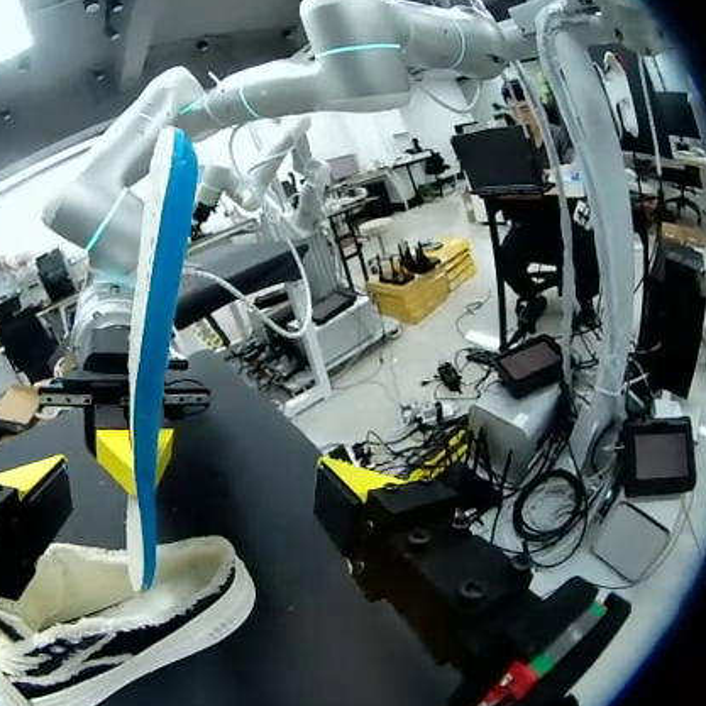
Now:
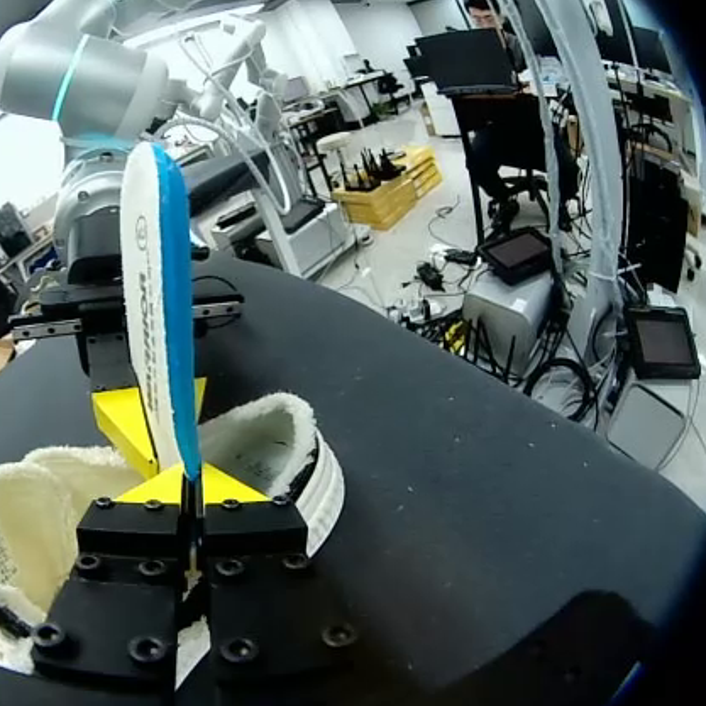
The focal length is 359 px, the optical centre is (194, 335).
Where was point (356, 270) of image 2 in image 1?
[380, 364]
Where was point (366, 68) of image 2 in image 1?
[414, 148]
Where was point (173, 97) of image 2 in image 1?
[218, 183]
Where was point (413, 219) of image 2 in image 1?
[443, 313]
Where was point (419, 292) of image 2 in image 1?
[435, 392]
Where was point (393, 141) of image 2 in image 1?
[435, 226]
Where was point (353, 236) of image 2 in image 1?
[381, 329]
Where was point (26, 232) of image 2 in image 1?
[71, 280]
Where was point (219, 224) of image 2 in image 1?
[256, 304]
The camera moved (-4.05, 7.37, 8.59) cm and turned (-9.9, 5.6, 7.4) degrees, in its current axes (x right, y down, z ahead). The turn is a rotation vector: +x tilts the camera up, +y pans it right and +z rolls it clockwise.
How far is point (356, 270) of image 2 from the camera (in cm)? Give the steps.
In image 1: (380, 364)
Lens distortion: too large to triangulate
Depth ≈ 170.2 cm
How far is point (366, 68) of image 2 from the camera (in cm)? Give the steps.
In image 1: (414, 148)
Lens distortion: too large to triangulate
Depth ≈ 436.3 cm
